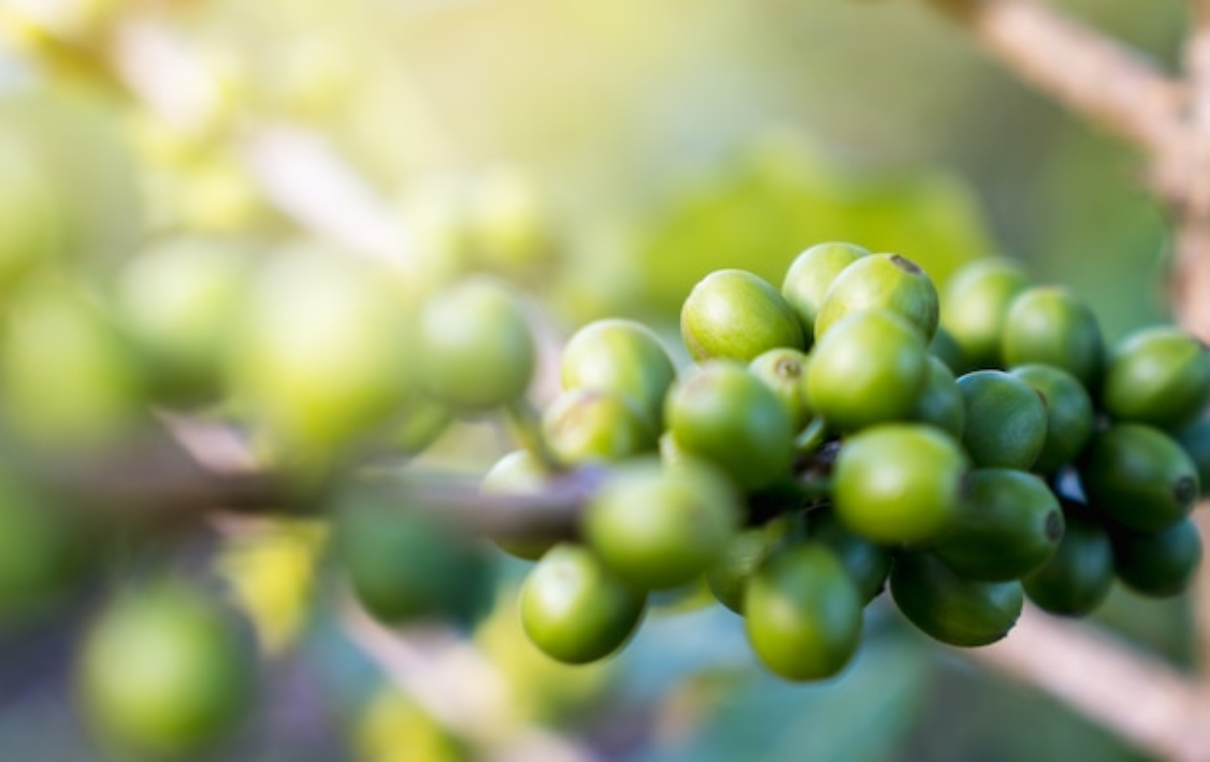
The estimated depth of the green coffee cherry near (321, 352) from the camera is 12.6 centimetres.
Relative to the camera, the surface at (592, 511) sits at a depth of 15.0 centimetres.
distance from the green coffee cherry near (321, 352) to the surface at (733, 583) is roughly 5.8 centimetres
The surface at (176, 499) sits 13.2 centimetres from the camera.
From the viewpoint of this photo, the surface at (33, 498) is 12.6 centimetres away.
